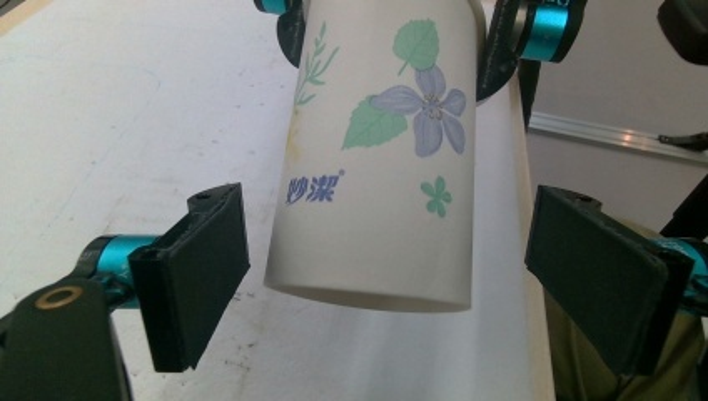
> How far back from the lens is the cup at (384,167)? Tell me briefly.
Looks like 91 millimetres.
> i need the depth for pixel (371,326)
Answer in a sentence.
Pixel (371,326) sits about 197 millimetres away.
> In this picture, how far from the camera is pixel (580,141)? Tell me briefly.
1122 millimetres from the camera.
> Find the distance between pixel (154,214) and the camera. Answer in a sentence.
It's 240 millimetres away.
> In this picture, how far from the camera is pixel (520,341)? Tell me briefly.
Roughly 193 millimetres from the viewpoint.
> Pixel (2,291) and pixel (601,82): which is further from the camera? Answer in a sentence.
I think pixel (601,82).
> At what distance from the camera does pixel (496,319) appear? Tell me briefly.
About 199 millimetres.
